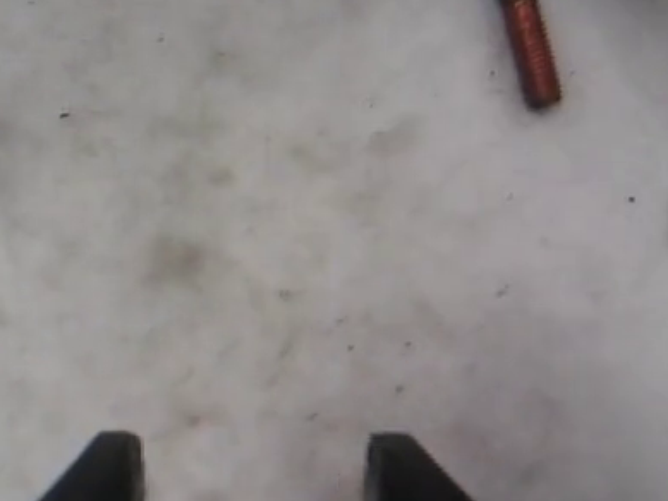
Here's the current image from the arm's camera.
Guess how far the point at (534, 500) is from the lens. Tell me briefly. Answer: The camera depth at the point at (534, 500) is 224 mm.
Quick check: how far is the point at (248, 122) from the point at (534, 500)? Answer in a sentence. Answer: From the point at (248, 122) to the point at (534, 500) it is 124 mm.
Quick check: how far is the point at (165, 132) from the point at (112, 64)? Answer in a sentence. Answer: The segment joining the point at (165, 132) and the point at (112, 64) has a length of 24 mm.
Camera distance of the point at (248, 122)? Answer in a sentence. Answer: Seen from the camera, the point at (248, 122) lies at a depth of 227 mm.
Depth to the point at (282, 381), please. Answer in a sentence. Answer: The photo places the point at (282, 381) at a depth of 222 mm.
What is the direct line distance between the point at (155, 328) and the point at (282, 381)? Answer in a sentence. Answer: The distance separating the point at (155, 328) and the point at (282, 381) is roughly 37 mm.
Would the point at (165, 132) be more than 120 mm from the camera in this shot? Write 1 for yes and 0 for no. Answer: 1
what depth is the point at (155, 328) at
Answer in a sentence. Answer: From the lens, the point at (155, 328) is about 221 mm away.
